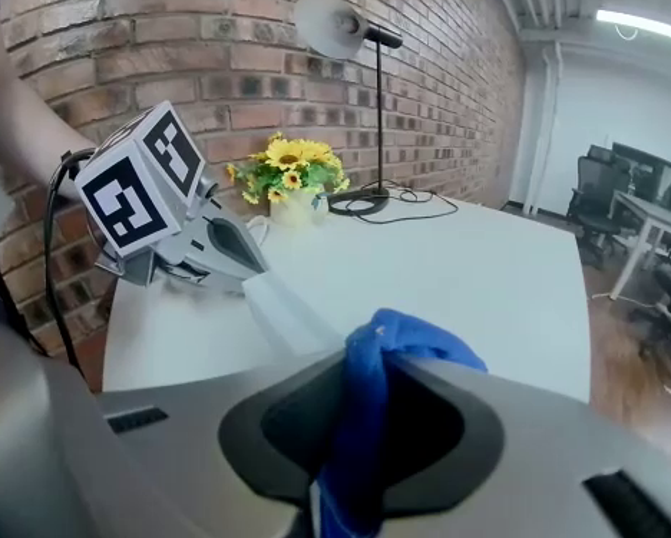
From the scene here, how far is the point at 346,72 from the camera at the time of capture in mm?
436

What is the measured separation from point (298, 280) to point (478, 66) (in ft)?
5.200

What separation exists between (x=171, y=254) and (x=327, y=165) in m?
0.318

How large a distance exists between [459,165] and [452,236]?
1013 millimetres

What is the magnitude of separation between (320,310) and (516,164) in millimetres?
3673

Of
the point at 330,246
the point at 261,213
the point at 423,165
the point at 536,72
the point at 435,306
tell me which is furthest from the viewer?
the point at 536,72

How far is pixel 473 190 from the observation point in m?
1.374

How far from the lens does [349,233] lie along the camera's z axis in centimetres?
40.1

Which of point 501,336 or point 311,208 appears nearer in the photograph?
point 501,336

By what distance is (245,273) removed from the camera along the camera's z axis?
215 mm

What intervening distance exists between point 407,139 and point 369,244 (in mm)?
594

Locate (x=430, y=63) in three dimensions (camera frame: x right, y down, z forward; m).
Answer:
(0.356, -0.815, 0.580)

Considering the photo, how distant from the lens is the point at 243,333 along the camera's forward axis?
21.8 centimetres

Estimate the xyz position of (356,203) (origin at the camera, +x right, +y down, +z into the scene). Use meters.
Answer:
(0.052, -0.170, 0.540)

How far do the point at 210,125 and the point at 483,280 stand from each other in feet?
1.765

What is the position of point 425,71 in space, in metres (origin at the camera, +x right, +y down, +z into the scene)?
(0.324, -0.762, 0.582)

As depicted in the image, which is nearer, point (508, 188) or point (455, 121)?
point (455, 121)

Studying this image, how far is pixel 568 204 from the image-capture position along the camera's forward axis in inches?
74.23

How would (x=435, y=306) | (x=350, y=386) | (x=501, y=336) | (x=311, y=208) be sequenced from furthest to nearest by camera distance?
(x=311, y=208), (x=435, y=306), (x=501, y=336), (x=350, y=386)

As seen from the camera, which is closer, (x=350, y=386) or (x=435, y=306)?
(x=350, y=386)

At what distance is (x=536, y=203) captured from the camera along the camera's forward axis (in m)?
2.207

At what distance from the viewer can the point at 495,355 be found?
0.165 m

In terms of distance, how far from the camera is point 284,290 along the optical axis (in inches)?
7.49
